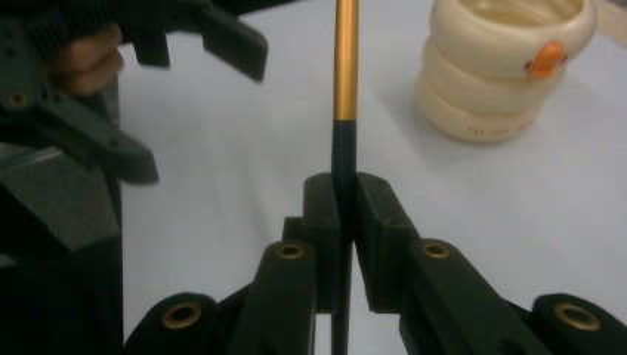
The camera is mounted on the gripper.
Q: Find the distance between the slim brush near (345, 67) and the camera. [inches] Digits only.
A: 3.4
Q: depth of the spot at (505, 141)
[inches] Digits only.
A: 10.6
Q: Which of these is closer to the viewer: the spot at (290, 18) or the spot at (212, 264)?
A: spot at (212, 264)
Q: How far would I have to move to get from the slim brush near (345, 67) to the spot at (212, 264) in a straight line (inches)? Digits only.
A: 7.4
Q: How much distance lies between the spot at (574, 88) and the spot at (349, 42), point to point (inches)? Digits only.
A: 12.5
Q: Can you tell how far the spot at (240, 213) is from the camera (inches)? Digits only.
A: 9.8
